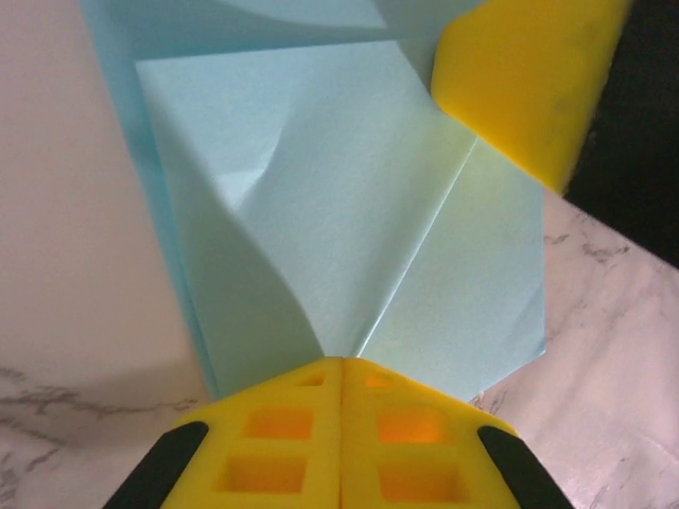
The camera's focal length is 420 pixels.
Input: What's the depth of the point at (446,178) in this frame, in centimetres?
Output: 9.6 centimetres.
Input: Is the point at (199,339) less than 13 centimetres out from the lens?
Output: Yes.
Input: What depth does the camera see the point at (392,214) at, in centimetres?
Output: 9.1 centimetres.
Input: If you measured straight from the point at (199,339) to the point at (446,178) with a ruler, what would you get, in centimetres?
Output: 6.3 centimetres.
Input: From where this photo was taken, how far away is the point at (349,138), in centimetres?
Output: 8.2 centimetres.
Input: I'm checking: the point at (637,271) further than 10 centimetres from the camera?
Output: Yes.
